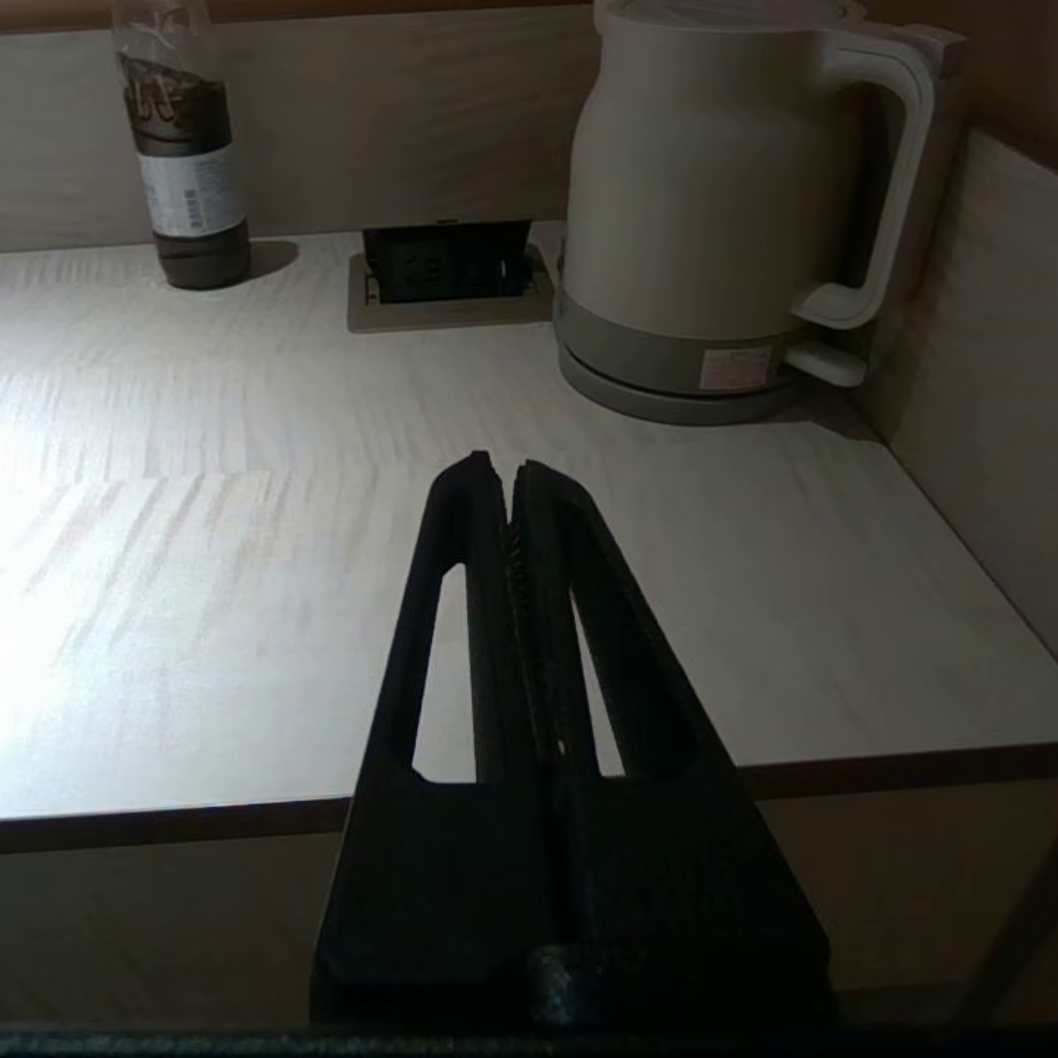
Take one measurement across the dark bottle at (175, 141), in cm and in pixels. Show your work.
True size ≈ 6.1 cm
Edges: (136, 149), (230, 131)
Apparent size = √((230 - 136)² + (149 - 131)²) = 96 px
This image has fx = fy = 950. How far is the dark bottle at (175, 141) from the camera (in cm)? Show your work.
Distance = focal length · true size / apparent size = 950 · 6.1 / 96 = 60.4 cm
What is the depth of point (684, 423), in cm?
50.3
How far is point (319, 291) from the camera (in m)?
0.65
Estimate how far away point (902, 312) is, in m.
0.45
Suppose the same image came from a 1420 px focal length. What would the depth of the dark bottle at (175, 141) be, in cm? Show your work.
Distance = focal length · true size / apparent size = 1420 · 6.1 / 96 = 90.2 cm
